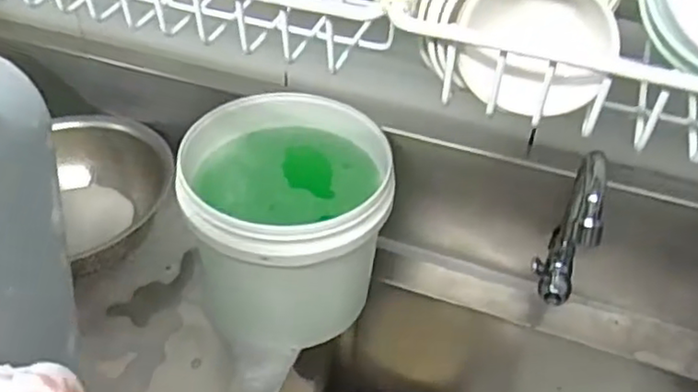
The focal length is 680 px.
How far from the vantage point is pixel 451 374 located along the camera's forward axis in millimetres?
1043

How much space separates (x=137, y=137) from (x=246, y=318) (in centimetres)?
30.7

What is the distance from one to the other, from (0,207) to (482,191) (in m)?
0.662

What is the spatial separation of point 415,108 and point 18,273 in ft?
1.866

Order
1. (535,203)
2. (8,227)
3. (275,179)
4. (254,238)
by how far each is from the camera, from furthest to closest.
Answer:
(535,203) → (275,179) → (254,238) → (8,227)

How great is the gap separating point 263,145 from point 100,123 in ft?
0.861

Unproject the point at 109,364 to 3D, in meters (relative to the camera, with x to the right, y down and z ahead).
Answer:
(-0.267, 0.188, 0.762)

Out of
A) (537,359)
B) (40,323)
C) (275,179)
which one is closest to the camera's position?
(40,323)

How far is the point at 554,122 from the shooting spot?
75.9 cm

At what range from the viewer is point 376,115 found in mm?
832

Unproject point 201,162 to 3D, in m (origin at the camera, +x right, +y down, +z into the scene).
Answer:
(-0.164, -0.037, 0.761)

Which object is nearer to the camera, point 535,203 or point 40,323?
point 40,323

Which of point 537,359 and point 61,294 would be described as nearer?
point 61,294

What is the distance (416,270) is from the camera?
0.902 metres

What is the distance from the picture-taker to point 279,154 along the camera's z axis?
30.18 inches

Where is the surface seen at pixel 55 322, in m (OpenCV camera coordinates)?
(-0.146, 0.063, 0.341)

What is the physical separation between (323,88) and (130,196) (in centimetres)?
30.7

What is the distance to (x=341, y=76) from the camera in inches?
32.89

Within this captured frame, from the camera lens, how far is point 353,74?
32.76 inches

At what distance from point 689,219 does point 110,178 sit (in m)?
0.738

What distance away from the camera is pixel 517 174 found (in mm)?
838

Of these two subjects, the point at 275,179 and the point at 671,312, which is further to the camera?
the point at 671,312

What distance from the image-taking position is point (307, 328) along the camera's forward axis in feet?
2.527
